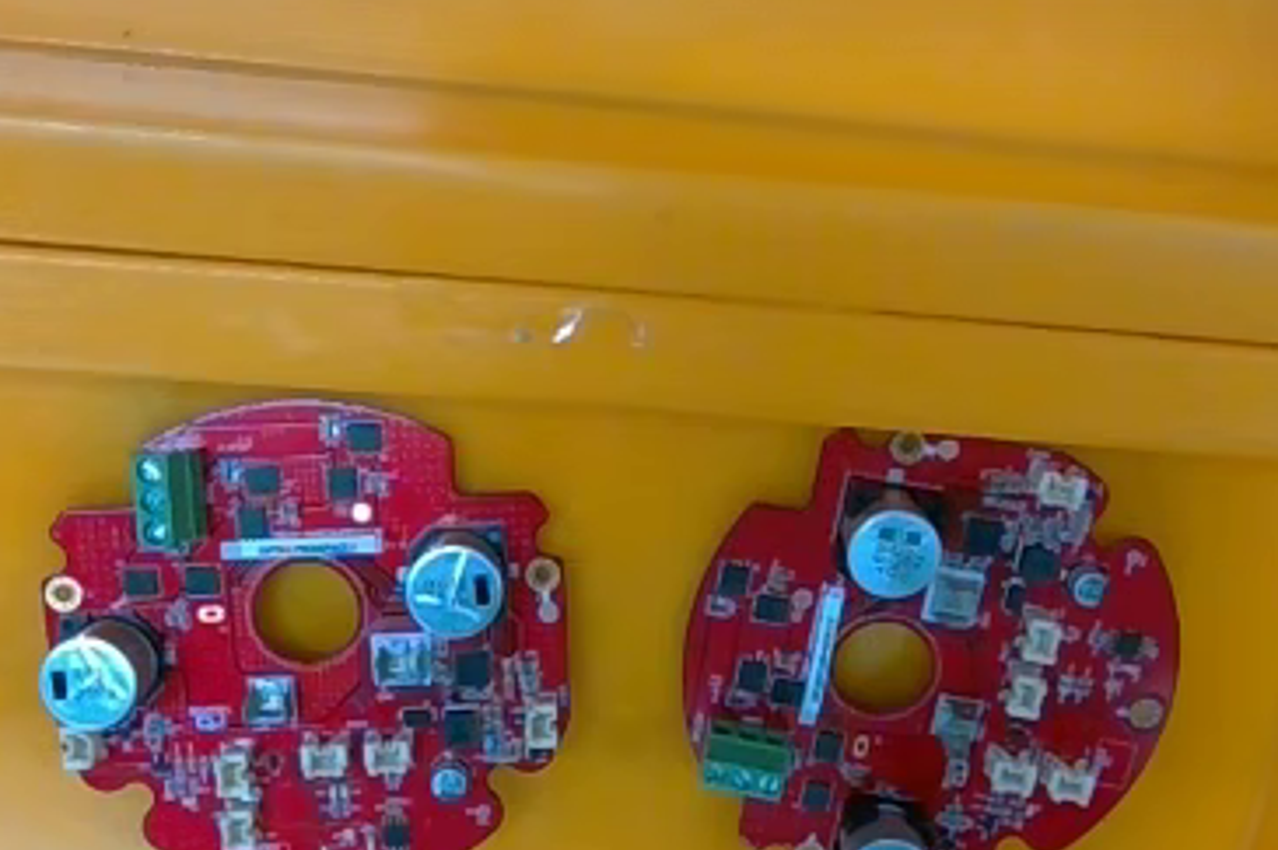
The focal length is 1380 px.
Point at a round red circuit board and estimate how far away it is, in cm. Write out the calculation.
Location: (1048, 676)
Endpoints: (695, 614), (1168, 712)
Size in the image = √((1168 - 695)² + (712 - 614)²) = 483 px
Physical size ≈ 9.0 cm
Depth = focal length · physical size / size in the image = 1380 · 9.0 / 483 = 25.7 cm
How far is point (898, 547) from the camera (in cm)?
23.2
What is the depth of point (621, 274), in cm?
17.0
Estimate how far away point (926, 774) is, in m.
0.26
